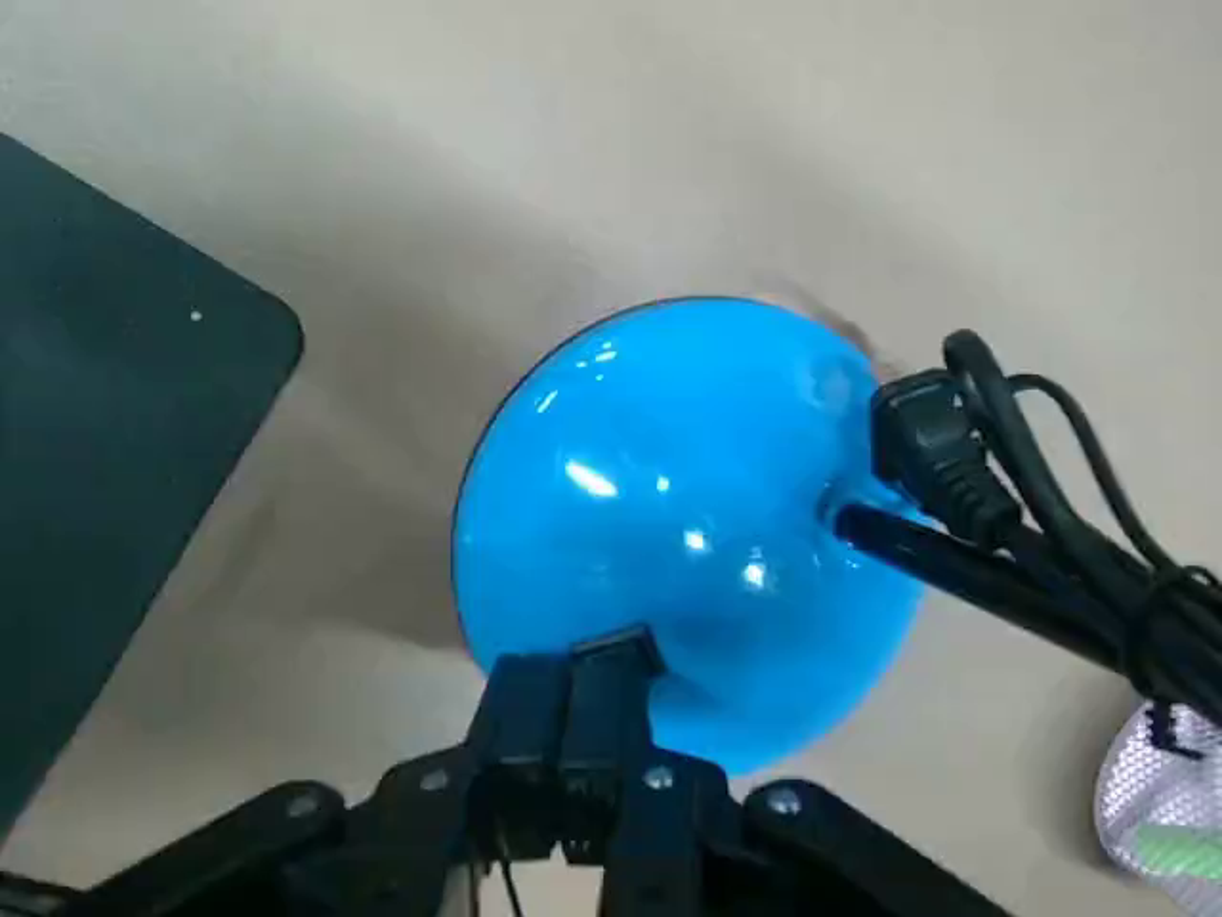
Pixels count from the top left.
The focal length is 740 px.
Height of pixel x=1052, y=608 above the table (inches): 3.6
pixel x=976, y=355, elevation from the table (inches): 2.4
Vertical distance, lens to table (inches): 7.6
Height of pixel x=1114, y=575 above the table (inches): 4.0
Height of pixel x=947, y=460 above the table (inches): 2.6
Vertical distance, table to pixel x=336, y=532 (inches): 0.0
